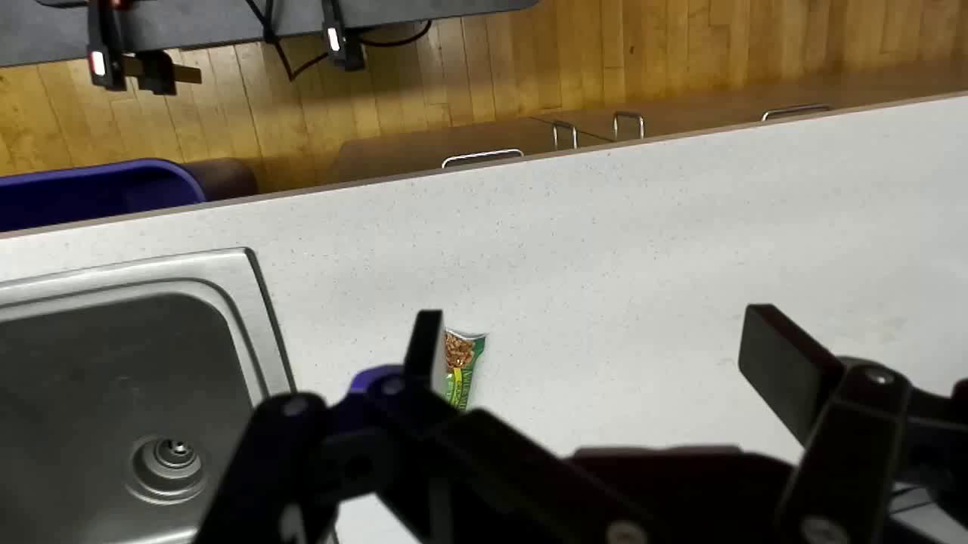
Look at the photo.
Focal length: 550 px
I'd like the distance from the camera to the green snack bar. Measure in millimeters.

619 mm

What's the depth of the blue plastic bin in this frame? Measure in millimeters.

1017 mm

